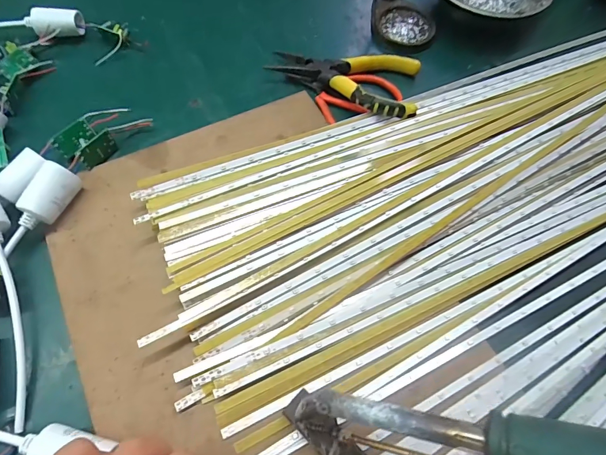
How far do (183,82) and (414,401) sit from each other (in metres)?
0.351

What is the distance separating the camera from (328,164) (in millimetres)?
315

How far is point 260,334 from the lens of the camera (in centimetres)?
26.5

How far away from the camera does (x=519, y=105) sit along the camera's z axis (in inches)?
13.81

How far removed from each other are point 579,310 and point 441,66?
266 millimetres

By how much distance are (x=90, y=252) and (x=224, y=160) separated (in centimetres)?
12.9

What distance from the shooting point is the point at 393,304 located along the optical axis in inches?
11.15

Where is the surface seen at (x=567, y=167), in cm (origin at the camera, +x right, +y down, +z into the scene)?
(23.1, -5.2, 34.2)

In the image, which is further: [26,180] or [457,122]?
[457,122]

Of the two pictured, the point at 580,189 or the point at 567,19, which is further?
the point at 567,19

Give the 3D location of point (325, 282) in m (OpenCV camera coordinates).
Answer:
(0.017, 0.042, 0.287)

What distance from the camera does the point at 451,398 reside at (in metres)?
0.261

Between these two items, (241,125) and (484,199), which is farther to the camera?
(241,125)

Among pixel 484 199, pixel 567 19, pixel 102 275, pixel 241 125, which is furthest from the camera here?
pixel 567 19

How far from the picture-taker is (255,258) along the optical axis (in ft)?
0.895

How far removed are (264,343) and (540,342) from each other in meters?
0.202

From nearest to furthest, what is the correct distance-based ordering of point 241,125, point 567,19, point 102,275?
point 102,275
point 241,125
point 567,19

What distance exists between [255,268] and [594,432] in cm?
19.6

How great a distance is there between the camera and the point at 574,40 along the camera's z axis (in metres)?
0.429

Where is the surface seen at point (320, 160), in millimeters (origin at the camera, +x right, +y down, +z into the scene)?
(14, -57, 317)

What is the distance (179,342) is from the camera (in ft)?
0.853

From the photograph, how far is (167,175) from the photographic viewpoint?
303mm

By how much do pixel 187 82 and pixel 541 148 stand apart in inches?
13.26
